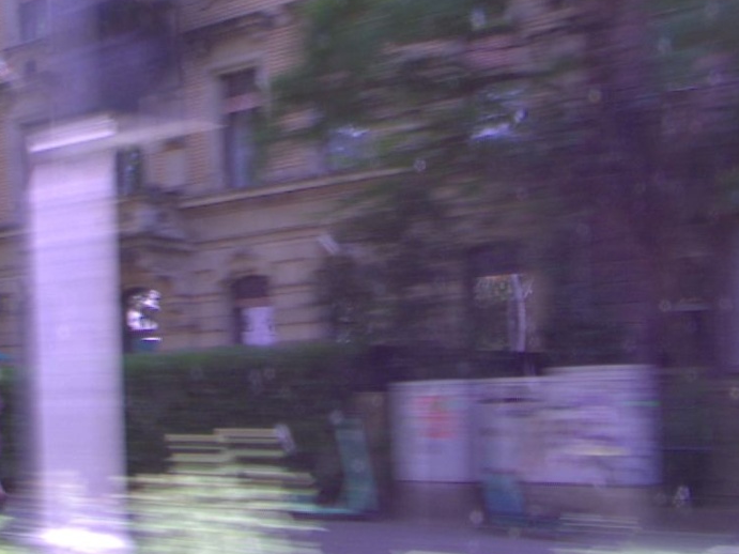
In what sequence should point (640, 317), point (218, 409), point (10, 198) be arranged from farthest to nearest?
point (10, 198)
point (640, 317)
point (218, 409)

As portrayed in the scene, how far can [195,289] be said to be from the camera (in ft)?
70.0

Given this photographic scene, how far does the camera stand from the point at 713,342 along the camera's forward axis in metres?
15.1

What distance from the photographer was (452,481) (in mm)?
10336

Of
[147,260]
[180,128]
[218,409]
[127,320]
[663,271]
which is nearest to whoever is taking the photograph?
[180,128]

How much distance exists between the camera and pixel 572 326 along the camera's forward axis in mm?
14703

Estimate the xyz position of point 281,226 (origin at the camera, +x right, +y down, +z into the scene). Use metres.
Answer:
(-1.61, -0.88, 20.17)

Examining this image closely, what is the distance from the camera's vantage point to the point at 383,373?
1185 cm

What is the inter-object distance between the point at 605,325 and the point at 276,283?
7760mm

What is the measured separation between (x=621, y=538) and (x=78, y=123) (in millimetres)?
7221

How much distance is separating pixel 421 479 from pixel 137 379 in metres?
4.55

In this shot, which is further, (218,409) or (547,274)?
(547,274)

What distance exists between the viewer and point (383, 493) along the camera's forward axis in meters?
11.1

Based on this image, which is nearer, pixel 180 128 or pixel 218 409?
pixel 180 128

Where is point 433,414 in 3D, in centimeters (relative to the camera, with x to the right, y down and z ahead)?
(65, 134, 1053)

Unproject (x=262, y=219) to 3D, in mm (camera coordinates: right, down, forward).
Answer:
(-1989, -1009, 20433)

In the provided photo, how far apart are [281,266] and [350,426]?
30.7ft

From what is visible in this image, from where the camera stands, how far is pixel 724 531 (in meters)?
8.91

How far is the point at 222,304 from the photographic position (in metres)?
21.0

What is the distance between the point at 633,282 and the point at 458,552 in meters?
8.04

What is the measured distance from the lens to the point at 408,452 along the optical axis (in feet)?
34.9

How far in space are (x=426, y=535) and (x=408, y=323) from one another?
2884mm

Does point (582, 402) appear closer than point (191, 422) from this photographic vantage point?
Yes
